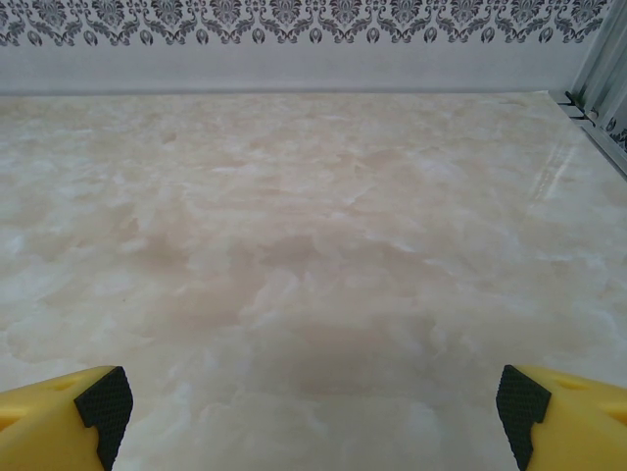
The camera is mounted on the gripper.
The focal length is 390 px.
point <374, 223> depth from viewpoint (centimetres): 26.6
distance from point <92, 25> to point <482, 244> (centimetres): 43.3
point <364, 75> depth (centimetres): 42.4
